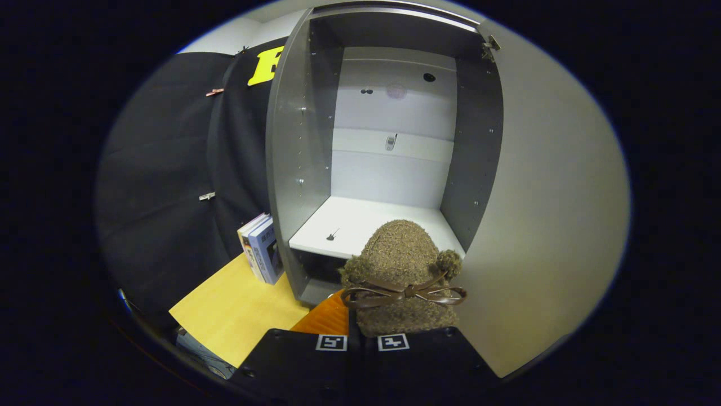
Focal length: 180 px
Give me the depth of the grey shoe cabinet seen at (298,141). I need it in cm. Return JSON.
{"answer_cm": 30.9}
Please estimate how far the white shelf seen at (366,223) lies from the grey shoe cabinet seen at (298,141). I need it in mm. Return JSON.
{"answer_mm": 243}
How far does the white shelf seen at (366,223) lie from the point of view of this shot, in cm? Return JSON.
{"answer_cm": 41.0}
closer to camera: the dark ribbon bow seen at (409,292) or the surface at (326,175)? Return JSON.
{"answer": "dark ribbon bow seen at (409,292)"}
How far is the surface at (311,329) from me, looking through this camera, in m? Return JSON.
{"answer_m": 0.080}
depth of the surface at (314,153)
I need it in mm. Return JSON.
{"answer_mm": 391}
